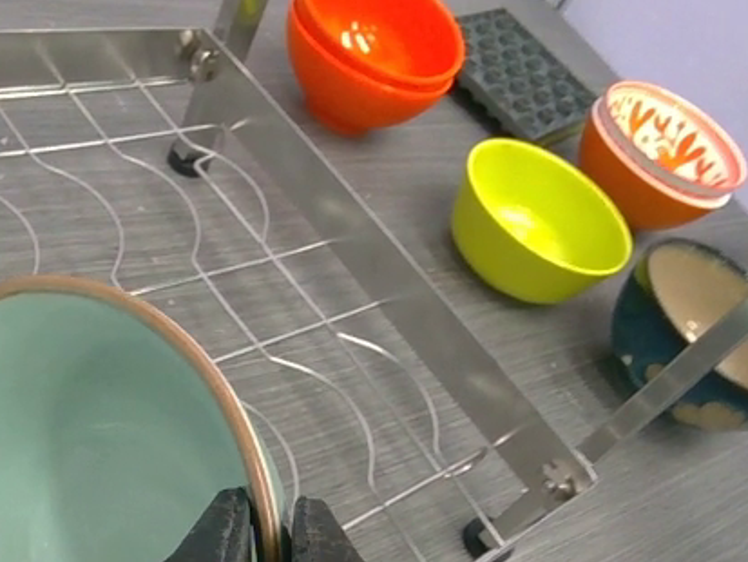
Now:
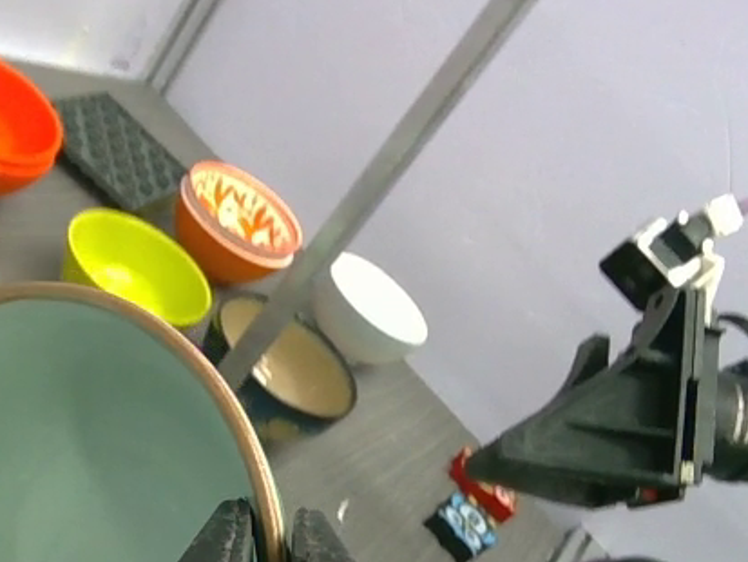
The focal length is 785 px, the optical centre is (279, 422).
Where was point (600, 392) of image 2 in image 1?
out of view
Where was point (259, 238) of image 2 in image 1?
[684, 172]
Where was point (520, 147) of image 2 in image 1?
out of view
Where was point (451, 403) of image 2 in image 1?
out of view
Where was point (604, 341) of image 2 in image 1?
out of view
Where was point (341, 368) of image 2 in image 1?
out of view
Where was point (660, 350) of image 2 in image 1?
out of view
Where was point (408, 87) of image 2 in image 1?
out of view
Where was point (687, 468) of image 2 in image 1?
out of view
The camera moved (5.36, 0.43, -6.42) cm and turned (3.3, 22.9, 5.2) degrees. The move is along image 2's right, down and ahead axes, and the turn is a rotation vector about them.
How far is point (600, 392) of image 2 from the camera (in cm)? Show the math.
Same point in image 1: out of view, so can't triangulate
Depth ≈ 37.2 cm
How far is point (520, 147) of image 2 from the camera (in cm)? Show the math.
Same point in image 1: out of view, so can't triangulate
Depth ≈ 77.0 cm
